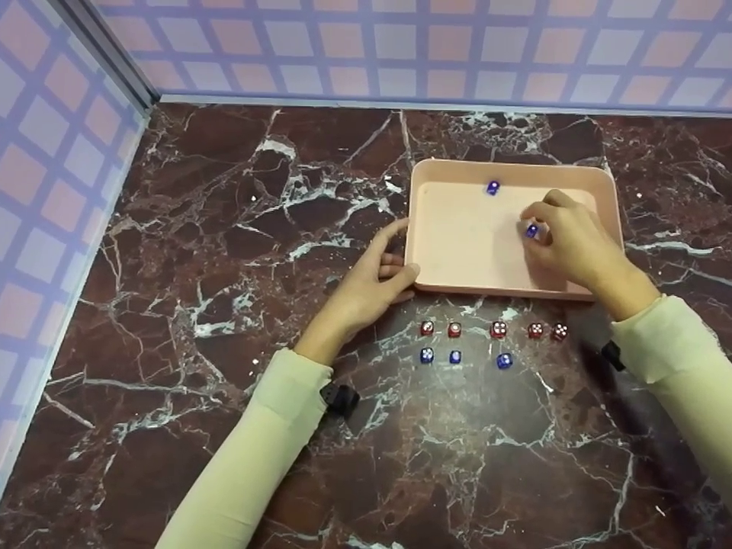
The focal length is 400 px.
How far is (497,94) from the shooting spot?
0.633 meters

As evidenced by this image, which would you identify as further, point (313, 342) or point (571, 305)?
point (571, 305)

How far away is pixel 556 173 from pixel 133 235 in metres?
0.603

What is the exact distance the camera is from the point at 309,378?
383mm

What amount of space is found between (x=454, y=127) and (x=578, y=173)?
0.198m

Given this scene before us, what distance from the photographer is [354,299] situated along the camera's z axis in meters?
0.417

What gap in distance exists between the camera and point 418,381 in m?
0.470

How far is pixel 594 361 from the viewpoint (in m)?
0.455

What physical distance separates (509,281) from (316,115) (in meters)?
0.400

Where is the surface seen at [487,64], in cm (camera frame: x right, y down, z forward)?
(18.5, -31.8, 59.7)

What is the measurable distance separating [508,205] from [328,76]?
1.157 ft

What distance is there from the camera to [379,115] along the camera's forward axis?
2.121 feet

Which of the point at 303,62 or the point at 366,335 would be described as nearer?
the point at 366,335

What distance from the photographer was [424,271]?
521 mm

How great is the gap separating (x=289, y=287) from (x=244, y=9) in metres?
0.388

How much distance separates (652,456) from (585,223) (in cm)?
26.9

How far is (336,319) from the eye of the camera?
40.4 centimetres

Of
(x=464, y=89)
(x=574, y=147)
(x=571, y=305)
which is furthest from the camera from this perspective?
(x=464, y=89)

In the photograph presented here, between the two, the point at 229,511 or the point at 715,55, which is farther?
the point at 715,55

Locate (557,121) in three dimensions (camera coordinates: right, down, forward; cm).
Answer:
(29.9, -23.8, 60.1)

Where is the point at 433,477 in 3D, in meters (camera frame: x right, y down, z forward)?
(0.074, 0.222, 0.428)

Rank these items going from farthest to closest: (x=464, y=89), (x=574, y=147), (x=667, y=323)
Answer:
(x=464, y=89), (x=574, y=147), (x=667, y=323)

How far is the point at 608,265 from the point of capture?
390mm
